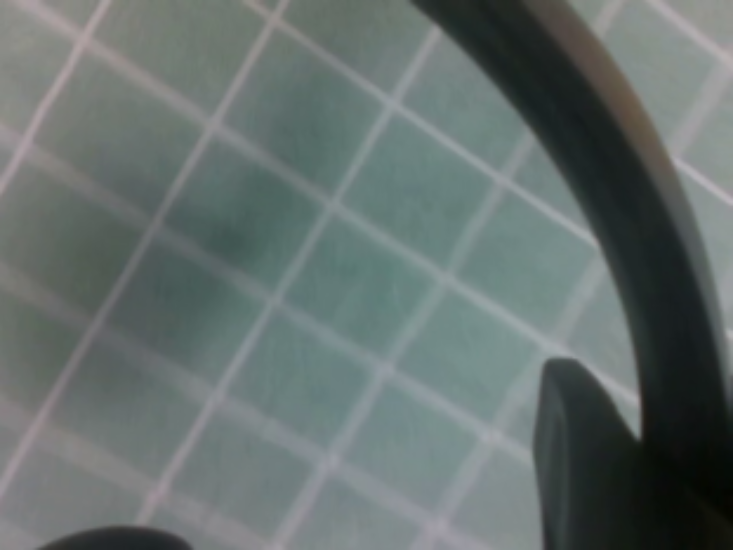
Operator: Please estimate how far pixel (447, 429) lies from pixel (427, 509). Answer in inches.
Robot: Pixel (427, 509) lies at a distance from pixel (447, 429) of about 1.3 inches.
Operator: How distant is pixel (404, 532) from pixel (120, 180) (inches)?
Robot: Measured point to point, pixel (120, 180) and pixel (404, 532) are 6.6 inches apart.
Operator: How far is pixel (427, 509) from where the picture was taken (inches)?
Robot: From the lens, pixel (427, 509) is about 10.5 inches away.
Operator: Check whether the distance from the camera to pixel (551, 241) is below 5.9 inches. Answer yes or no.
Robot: No
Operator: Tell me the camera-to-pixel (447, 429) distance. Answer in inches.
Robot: The z-distance from the camera to pixel (447, 429) is 10.4 inches.
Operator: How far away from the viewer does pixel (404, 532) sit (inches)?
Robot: The camera is separated from pixel (404, 532) by 10.5 inches.
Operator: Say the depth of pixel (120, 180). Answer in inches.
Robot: Seen from the camera, pixel (120, 180) lies at a depth of 9.6 inches.
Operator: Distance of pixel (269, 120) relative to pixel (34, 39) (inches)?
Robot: Measured point to point, pixel (34, 39) and pixel (269, 120) are 3.2 inches apart.
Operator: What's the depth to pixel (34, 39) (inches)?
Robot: Pixel (34, 39) is at a depth of 9.2 inches.
